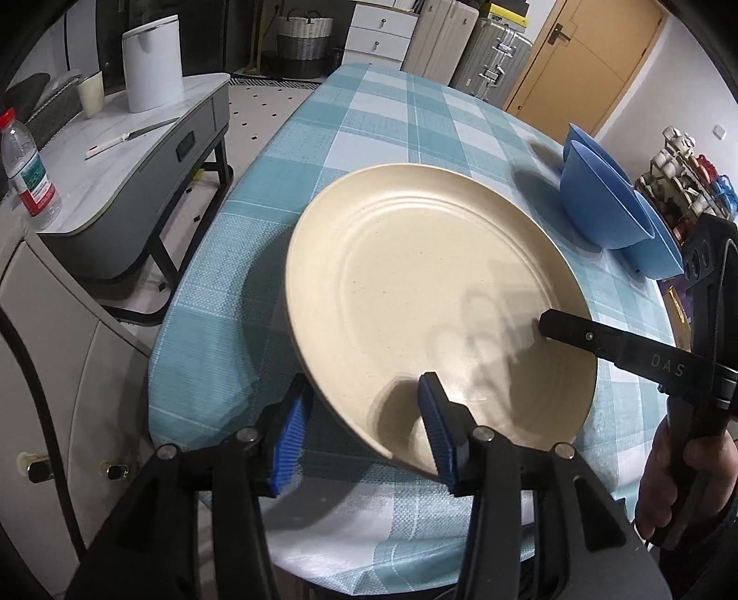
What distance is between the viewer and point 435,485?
12.7 cm

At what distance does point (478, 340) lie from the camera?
6.08 inches

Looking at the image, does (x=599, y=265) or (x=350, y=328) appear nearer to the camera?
(x=350, y=328)

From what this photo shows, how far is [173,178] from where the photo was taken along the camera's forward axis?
42.8 cm

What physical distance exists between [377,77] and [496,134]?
9.11 inches

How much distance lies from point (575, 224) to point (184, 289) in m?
0.411

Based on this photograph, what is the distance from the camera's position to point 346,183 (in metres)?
0.157

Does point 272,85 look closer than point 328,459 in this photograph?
No

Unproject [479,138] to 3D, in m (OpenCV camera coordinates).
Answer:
(0.166, -0.247, 0.337)

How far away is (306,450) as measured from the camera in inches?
4.87

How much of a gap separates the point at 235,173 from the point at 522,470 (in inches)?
39.15

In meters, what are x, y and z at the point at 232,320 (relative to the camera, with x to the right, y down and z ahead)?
(-0.074, 0.007, 0.144)

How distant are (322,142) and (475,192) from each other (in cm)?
15.1

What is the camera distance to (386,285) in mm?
155

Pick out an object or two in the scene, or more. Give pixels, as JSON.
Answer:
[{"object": "grey side table", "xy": [129, 153]}, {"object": "white canister", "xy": [150, 63]}, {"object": "white cabinet", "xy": [56, 369]}, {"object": "water bottle", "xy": [26, 176]}]

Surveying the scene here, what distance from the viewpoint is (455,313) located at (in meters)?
0.159

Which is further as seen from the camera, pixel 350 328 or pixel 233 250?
pixel 233 250

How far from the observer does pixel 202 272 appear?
0.152 m
